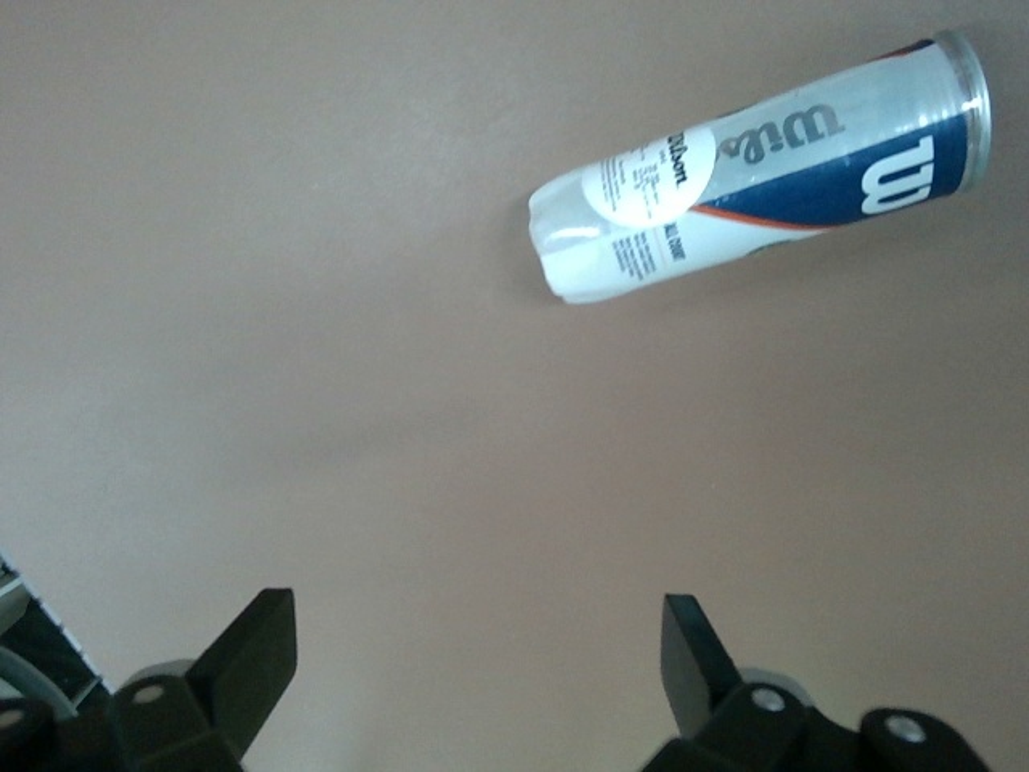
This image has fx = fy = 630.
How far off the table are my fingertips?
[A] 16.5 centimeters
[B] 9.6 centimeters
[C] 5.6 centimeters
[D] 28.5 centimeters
D
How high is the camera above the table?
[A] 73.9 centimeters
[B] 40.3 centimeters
B
